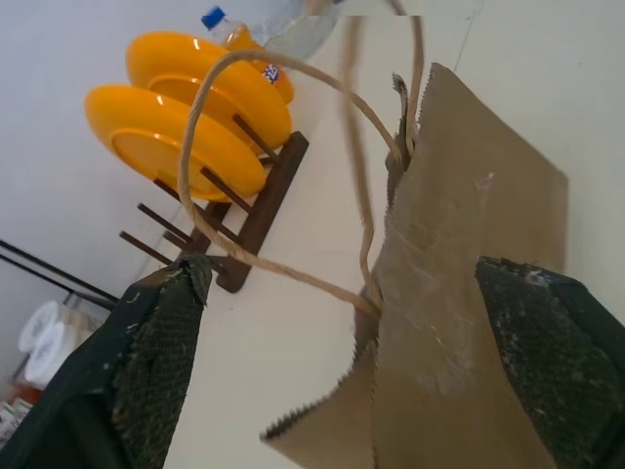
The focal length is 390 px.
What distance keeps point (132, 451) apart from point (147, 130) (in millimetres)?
325

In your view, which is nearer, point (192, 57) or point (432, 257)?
point (432, 257)

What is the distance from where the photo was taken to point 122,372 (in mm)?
60

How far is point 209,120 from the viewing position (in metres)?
0.328

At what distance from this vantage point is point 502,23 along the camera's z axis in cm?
37.9

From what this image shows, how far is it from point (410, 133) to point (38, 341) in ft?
1.338

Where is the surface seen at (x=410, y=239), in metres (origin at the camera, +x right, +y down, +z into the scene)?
(0.036, 0.001, 0.140)

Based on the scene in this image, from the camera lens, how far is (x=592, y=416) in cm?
6.2

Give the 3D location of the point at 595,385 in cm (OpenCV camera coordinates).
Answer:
(4.6, 2.4, 6.2)

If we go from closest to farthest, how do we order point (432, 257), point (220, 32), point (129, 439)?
point (129, 439), point (432, 257), point (220, 32)

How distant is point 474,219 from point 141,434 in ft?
0.472

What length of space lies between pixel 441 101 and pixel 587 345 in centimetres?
13.3

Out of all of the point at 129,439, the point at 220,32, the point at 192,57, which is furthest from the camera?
the point at 220,32

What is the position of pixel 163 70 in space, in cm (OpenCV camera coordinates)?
(-14.4, -16.1, 37.0)

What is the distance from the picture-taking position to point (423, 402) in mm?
104

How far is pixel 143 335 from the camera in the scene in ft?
0.217

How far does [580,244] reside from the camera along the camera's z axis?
225 mm

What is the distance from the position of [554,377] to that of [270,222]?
36.8 centimetres

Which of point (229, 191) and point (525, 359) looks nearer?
point (525, 359)

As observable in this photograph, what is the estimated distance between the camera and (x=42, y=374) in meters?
0.346

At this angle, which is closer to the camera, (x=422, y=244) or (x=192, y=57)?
(x=422, y=244)

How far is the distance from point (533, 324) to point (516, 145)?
0.493 feet

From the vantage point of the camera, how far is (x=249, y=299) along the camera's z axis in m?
0.380
